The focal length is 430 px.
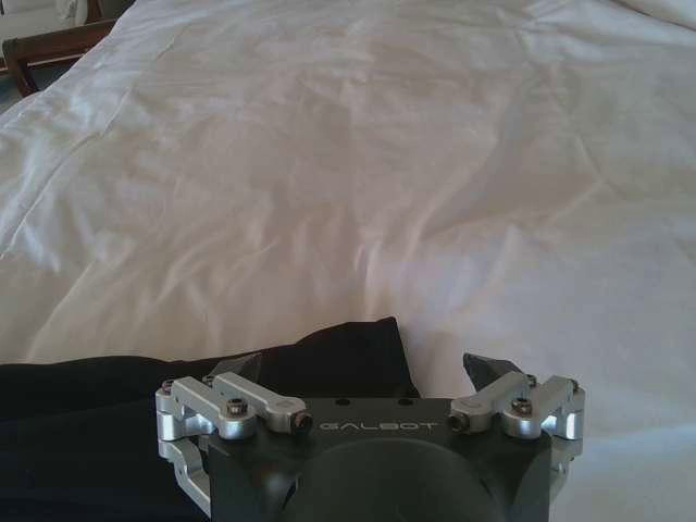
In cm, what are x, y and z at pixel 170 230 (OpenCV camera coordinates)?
(-18.3, -3.7, 45.2)

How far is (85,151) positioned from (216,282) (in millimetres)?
368

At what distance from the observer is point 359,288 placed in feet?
1.177

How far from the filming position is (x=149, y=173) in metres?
0.534

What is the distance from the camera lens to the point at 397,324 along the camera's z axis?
321mm

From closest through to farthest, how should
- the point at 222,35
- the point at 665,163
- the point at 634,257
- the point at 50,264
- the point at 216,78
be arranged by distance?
the point at 634,257, the point at 665,163, the point at 50,264, the point at 216,78, the point at 222,35

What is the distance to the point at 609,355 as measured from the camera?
0.270m

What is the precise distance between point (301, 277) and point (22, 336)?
251 mm

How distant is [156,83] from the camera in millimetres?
747

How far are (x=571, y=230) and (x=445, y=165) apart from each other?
15.9 cm

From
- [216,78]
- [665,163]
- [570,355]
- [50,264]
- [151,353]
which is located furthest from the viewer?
[216,78]

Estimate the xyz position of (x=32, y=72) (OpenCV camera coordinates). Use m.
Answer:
(-1.096, -0.682, 1.492)

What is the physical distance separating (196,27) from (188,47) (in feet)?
0.434

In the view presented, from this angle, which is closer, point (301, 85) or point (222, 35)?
point (301, 85)

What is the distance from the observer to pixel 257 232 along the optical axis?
0.430 metres

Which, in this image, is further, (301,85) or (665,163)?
(301,85)

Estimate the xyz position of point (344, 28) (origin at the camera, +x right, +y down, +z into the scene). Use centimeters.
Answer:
(0.3, -43.4, 77.5)

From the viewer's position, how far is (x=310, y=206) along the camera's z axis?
1.482ft

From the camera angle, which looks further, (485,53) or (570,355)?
(485,53)

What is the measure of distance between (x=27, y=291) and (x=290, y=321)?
27.6 cm

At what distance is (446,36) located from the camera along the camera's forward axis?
2.176ft

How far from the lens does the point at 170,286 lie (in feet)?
1.270

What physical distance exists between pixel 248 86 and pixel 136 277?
404 mm
